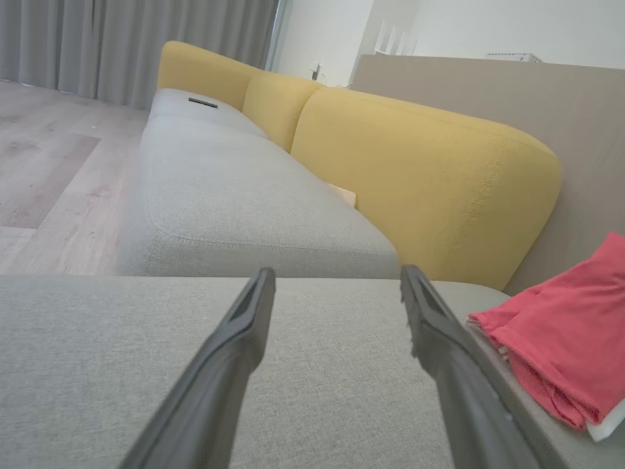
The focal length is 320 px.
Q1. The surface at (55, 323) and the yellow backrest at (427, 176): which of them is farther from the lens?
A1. the yellow backrest at (427, 176)

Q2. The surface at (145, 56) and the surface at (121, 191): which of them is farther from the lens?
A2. the surface at (145, 56)

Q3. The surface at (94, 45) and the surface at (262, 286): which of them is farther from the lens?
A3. the surface at (94, 45)

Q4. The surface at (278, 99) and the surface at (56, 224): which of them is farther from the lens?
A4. the surface at (278, 99)

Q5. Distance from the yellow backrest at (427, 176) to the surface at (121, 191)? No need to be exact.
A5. 1.3 metres

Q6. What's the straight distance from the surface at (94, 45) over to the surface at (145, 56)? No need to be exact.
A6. 0.4 metres

